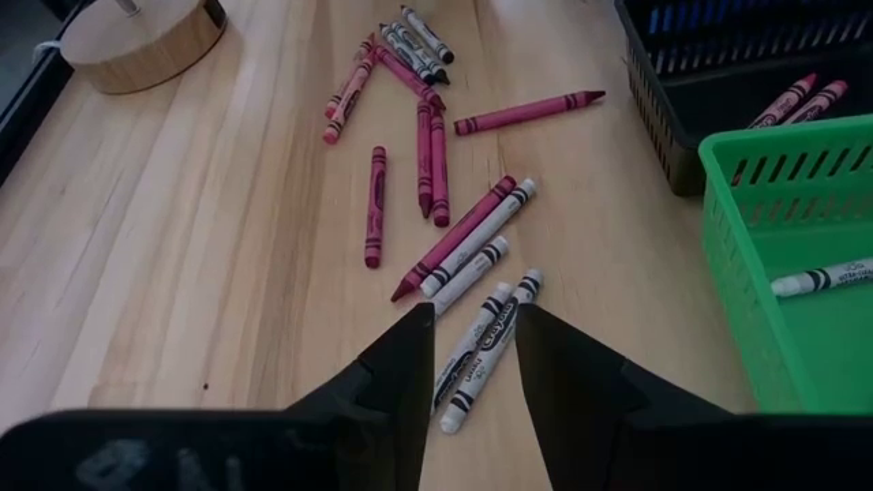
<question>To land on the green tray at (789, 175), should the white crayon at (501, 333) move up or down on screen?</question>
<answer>Up.</answer>
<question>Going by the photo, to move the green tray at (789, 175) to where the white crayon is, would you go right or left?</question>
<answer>Left.</answer>
